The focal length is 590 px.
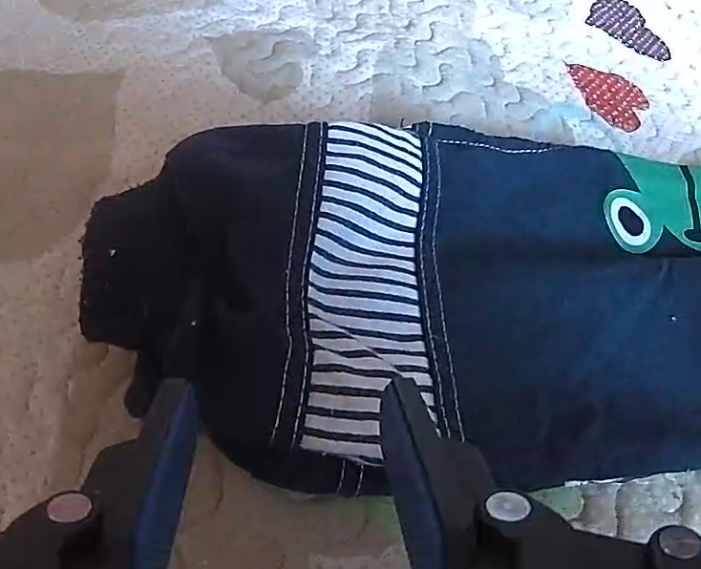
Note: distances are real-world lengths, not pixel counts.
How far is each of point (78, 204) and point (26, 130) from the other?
0.201 ft

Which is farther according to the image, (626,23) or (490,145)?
(626,23)

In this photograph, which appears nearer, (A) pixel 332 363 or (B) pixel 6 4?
(A) pixel 332 363

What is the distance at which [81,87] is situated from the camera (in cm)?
26.8

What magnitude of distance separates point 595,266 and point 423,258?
0.251ft

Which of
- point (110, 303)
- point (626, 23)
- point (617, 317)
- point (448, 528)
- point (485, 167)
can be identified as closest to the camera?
point (448, 528)

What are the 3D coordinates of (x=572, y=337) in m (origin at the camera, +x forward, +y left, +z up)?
(0.202, -0.081, -0.020)

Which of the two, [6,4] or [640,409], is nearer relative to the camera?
[640,409]

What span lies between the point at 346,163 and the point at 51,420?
0.139 meters

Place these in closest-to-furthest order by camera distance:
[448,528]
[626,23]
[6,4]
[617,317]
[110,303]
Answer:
[448,528] → [110,303] → [617,317] → [6,4] → [626,23]

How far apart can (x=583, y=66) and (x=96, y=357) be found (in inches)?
13.14

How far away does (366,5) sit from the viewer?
34.6 centimetres

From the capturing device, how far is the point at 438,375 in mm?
179

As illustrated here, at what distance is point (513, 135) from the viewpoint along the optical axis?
294 millimetres

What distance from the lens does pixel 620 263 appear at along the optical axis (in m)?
0.230

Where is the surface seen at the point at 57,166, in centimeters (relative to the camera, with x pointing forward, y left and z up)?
(23.8, 13.2, 5.2)

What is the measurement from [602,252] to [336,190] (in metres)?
0.118

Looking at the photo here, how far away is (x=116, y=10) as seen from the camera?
31.1cm

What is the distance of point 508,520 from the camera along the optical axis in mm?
77

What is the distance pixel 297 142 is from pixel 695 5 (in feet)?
1.541

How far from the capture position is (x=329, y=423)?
16.1 cm

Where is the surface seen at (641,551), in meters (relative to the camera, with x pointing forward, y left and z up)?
(0.076, -0.045, -0.041)

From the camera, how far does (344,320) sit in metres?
0.182
